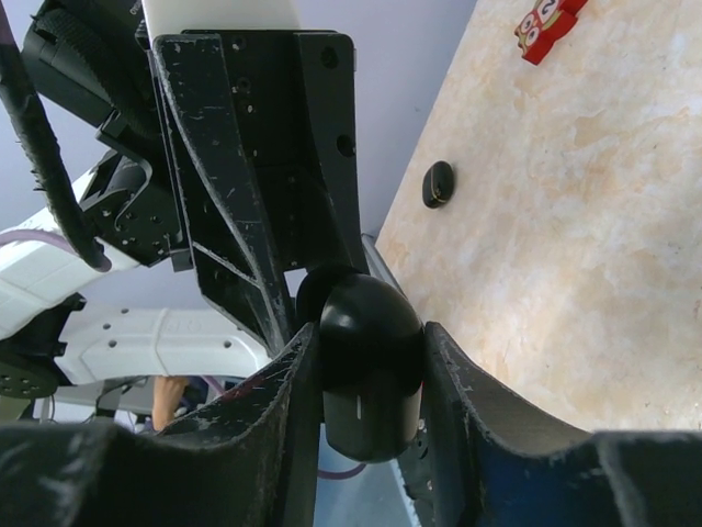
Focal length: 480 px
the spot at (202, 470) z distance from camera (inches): 2
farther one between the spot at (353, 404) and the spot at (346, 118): spot at (346, 118)
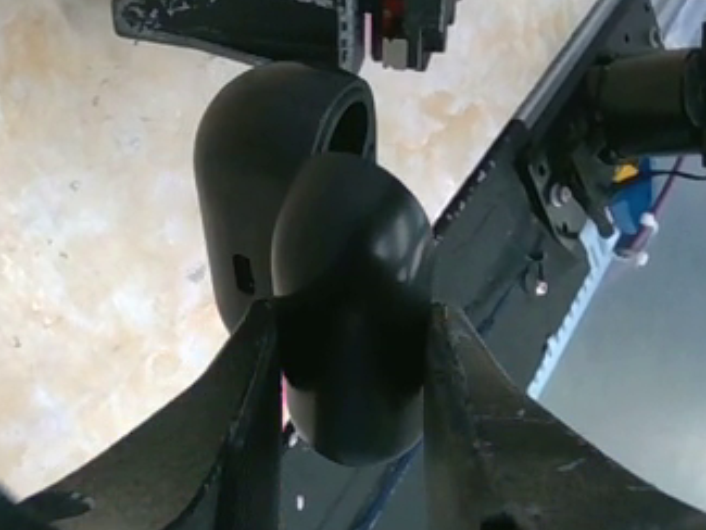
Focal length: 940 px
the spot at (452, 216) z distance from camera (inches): 18
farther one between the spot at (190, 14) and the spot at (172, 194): spot at (172, 194)
